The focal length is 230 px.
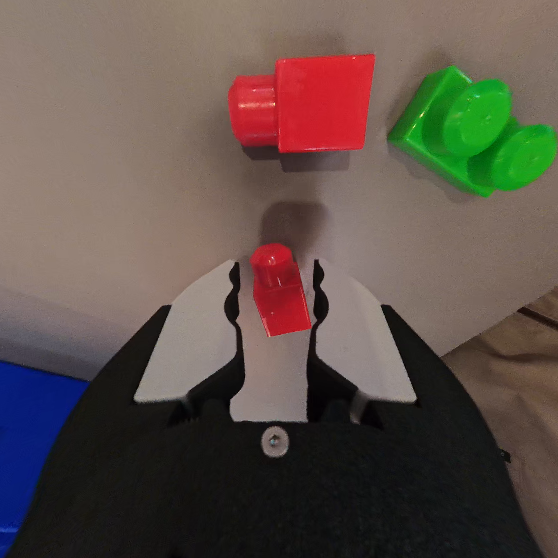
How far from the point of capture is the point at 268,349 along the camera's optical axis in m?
0.217

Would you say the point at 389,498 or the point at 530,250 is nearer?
the point at 389,498

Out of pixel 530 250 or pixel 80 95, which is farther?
pixel 530 250

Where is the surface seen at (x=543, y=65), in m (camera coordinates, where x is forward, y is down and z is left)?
(0.116, -0.106, -0.131)

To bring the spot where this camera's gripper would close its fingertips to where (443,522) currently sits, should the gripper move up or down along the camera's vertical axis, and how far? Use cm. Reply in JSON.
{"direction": "down", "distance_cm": 5.0}

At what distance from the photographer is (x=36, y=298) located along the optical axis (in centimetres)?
17.4

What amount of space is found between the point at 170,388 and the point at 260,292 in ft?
0.281

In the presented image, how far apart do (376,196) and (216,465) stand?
153 millimetres

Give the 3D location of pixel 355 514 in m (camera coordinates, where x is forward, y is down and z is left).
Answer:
(0.040, 0.040, -0.013)

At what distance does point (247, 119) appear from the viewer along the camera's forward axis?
0.326 ft

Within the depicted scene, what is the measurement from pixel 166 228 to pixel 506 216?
0.226m

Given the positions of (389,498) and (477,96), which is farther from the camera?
(477,96)

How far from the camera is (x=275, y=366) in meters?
0.230

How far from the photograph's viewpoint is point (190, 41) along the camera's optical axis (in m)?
0.106

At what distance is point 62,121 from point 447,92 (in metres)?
0.185

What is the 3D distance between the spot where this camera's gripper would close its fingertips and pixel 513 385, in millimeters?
294

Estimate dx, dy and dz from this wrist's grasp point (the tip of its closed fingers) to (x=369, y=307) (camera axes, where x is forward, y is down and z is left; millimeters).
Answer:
(-52, 20, -36)

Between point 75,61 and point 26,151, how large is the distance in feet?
0.180

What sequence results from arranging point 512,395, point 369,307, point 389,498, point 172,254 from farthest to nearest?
point 512,395, point 172,254, point 369,307, point 389,498

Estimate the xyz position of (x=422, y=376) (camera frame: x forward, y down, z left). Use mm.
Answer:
(66, 28, -40)

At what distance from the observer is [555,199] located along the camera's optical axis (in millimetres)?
153

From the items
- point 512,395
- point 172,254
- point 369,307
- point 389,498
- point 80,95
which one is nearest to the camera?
point 389,498

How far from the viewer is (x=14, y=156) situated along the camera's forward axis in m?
0.125

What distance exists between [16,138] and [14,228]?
56mm

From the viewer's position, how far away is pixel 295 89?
9.2cm

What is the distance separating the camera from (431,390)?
0.063m

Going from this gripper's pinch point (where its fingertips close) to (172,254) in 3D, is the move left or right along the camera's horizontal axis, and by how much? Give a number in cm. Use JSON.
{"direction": "left", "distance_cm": 7.2}
